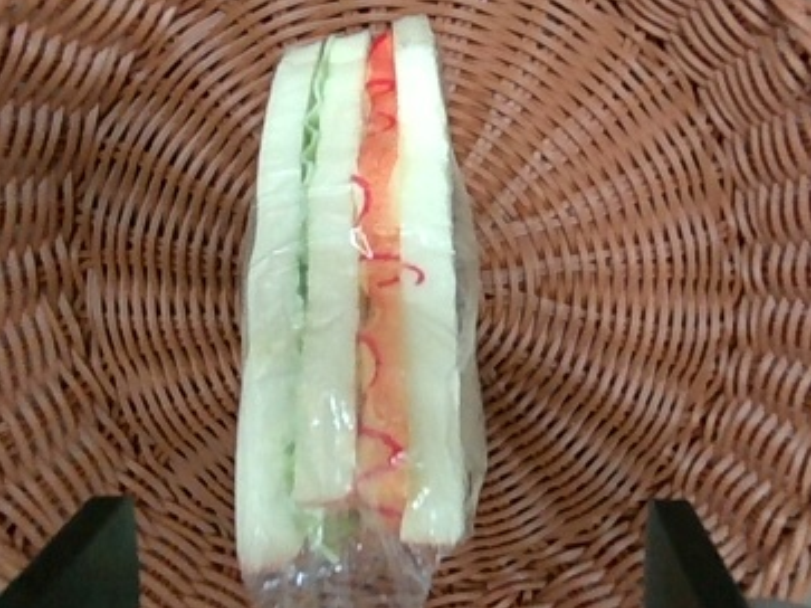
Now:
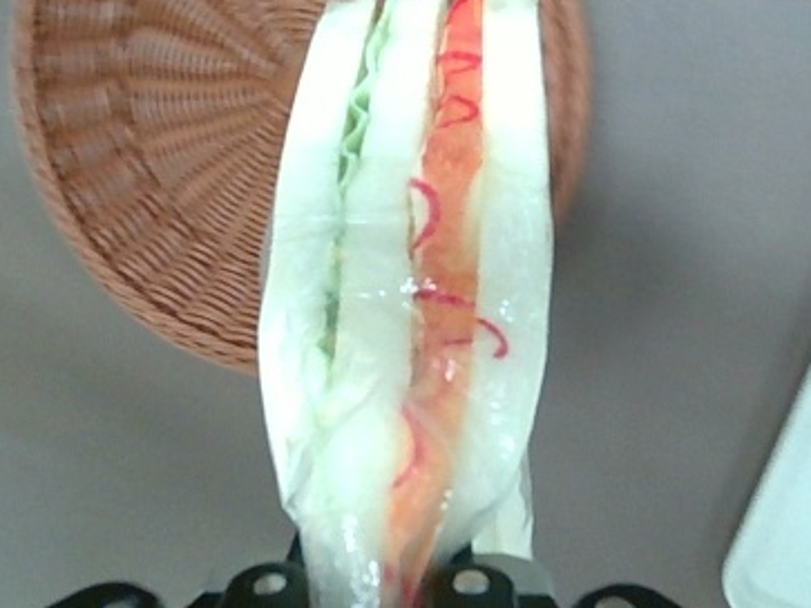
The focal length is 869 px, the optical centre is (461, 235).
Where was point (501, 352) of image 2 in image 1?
moved
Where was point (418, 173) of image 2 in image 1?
moved
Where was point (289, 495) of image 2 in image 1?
moved
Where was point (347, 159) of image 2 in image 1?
moved
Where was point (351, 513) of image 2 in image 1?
moved
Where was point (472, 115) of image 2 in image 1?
moved
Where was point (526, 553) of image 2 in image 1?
moved
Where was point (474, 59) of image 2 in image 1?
moved
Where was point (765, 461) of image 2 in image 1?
out of view
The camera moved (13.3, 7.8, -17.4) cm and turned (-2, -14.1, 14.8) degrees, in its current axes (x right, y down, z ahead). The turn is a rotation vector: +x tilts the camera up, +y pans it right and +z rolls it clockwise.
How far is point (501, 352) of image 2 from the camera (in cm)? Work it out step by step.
Same point in image 1: it moved, so can't triangulate
Estimated depth ≈ 13.8 cm
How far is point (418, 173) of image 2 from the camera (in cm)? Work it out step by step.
Same point in image 1: it moved, so can't triangulate
Estimated depth ≈ 15.1 cm
